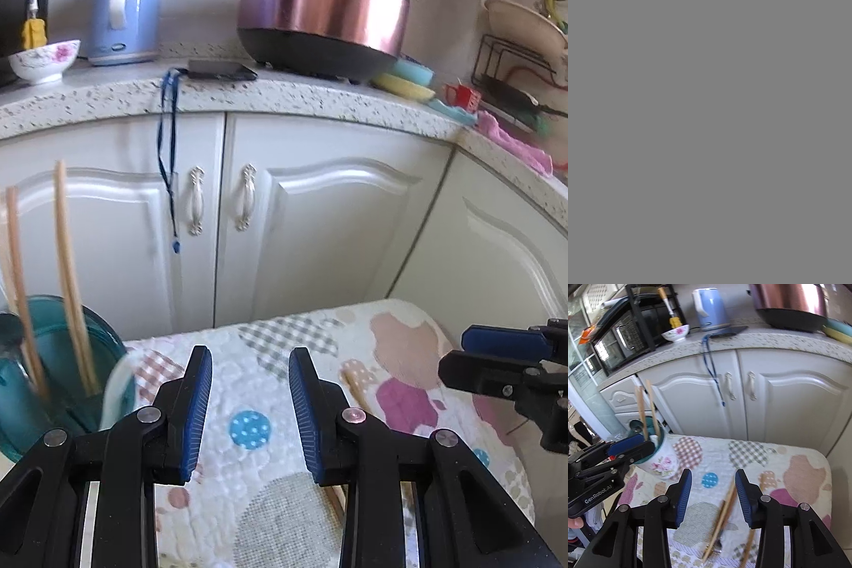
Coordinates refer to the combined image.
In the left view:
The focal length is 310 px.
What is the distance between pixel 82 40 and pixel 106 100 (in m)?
0.50

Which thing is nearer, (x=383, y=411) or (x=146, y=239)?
(x=383, y=411)

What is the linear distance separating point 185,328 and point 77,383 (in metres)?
0.40

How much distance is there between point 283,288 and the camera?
62.6cm

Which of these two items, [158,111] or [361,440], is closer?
[361,440]

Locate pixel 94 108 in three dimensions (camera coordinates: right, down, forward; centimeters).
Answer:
(-19.9, -19.3, 25.7)

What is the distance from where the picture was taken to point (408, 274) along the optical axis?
0.72 m

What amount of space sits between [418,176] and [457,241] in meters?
0.15

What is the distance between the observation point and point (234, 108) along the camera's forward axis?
1.067 feet

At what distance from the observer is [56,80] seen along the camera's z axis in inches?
12.43

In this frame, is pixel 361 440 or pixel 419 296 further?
pixel 419 296

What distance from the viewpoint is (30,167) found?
0.907 feet

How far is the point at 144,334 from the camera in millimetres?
573

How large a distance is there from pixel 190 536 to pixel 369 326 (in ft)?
1.08

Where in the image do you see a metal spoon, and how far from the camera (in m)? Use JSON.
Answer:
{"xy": [0, 339], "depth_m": 0.146}

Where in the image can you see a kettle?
(123, 11)

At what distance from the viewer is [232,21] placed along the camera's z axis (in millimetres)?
575

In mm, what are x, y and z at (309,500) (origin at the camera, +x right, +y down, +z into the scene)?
(29, 198, 241)

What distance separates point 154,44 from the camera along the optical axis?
465 mm
